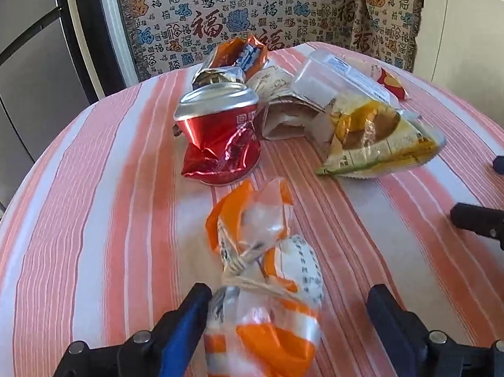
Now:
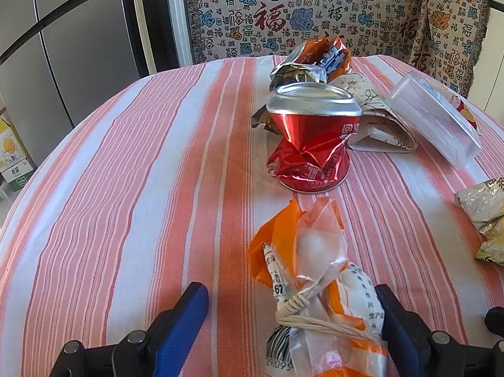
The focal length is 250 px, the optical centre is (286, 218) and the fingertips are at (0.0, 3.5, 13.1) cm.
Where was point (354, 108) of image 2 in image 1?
[248, 98]
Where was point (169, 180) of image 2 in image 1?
[110, 196]
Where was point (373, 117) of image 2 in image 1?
[281, 105]
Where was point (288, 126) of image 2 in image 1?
[191, 129]
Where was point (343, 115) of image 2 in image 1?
[236, 107]
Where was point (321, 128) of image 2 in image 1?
[216, 124]
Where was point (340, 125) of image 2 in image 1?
[234, 117]
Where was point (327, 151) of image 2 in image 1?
[224, 143]
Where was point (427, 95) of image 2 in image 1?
[329, 71]
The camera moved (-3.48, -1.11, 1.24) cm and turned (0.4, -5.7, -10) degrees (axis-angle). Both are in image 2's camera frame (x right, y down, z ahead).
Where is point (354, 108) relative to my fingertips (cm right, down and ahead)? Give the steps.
Match in image 1: (248, 98)
Lens distortion: too large to triangulate
Estimated depth ~ 13.0 cm
Right of the camera ~ 3.9 cm
Down from the camera ~ -6.3 cm
From the fingertips = (right, down, depth) - fingertips = (3.9, -6.3, 13.0) - (0.0, 3.5, 13.1) = (3.9, -9.8, -0.1) cm
Would the fingertips close on that exact spot? no
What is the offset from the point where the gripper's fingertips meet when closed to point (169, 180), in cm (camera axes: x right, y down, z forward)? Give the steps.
Match in image 1: (110, 196)
Lens distortion: too large to triangulate
Estimated depth ~ 16.6 cm
Right of the camera ~ -8.5 cm
Down from the camera ~ -2.7 cm
From the fingertips = (right, down, depth) - fingertips = (-8.5, -2.7, 16.6) - (0.0, 3.5, 13.1) = (-8.5, -6.2, 3.5) cm
Would the fingertips close on that exact spot? no
